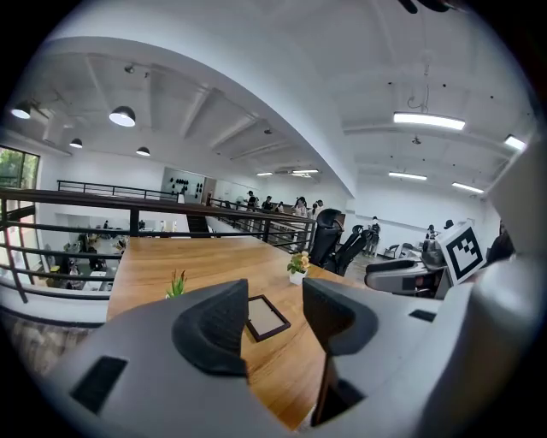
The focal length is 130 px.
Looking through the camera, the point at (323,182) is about 5179 millimeters away.
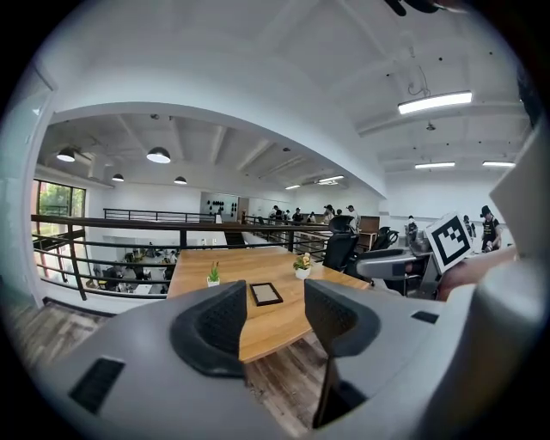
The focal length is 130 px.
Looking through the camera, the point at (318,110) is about 1851 millimeters away.
